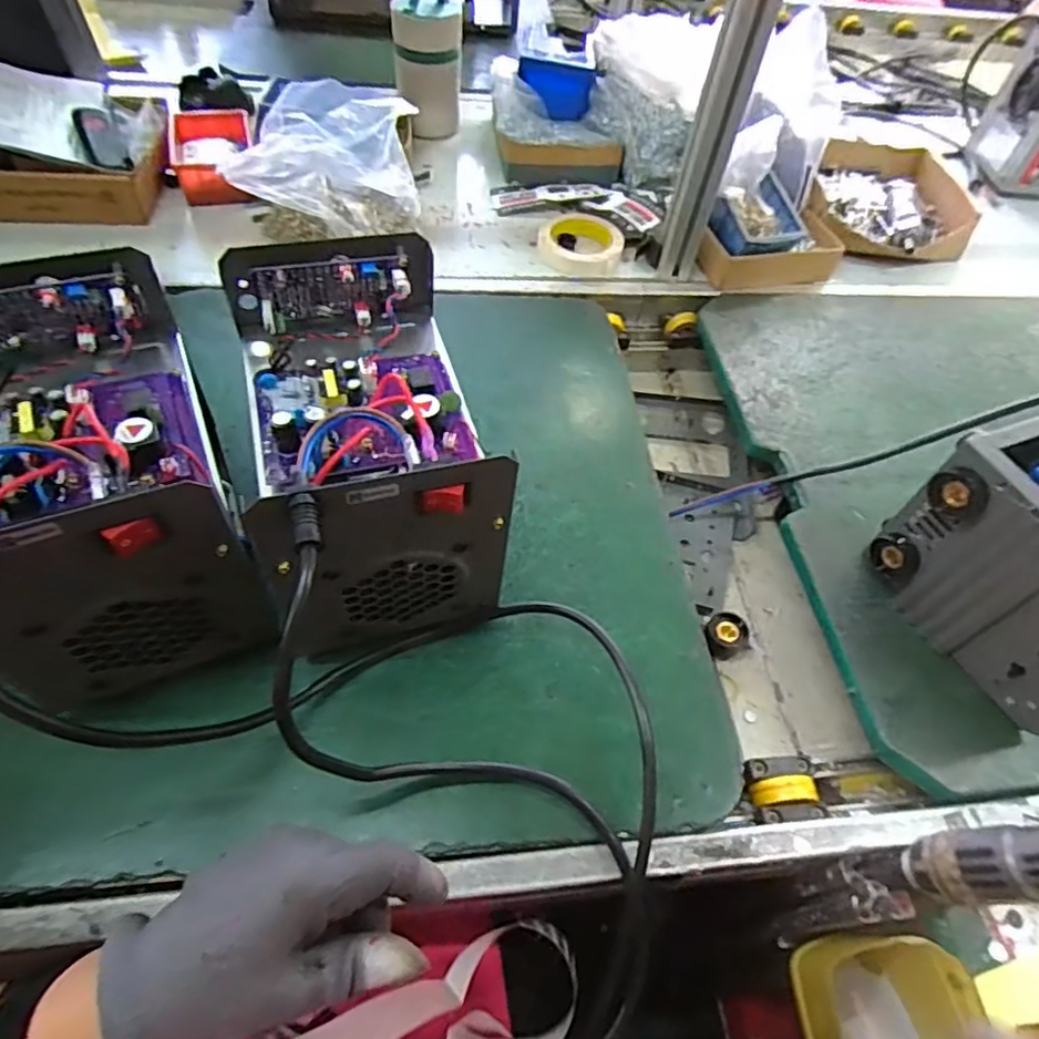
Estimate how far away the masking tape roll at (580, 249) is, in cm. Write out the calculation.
Endpoints: (536, 245), (624, 245)
True size ≈ 11.0 cm
Apparent size = 624 − 536 = 88 px
Focal length ≈ 660 px
Depth = focal length × true size / apparent size = 660 × 11.0 / 88 = 82.5 cm
